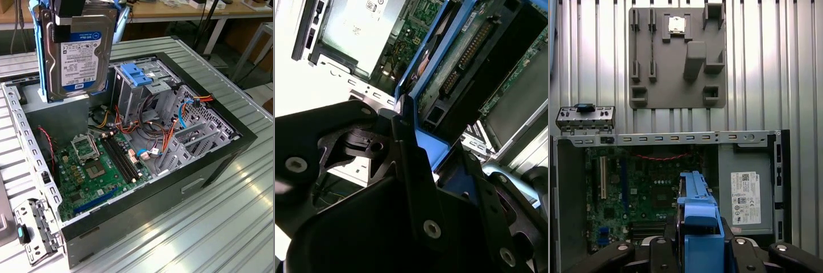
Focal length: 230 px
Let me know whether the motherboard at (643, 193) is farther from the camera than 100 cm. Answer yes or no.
No.

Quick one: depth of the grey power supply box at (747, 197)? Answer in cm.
33.2

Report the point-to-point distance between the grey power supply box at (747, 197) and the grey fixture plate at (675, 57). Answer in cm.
31.7

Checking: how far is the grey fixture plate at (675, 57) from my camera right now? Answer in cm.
48.1

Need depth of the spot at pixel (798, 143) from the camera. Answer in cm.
49.8

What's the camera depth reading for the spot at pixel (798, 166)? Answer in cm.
49.7

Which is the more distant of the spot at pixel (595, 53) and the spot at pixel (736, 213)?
spot at pixel (595, 53)

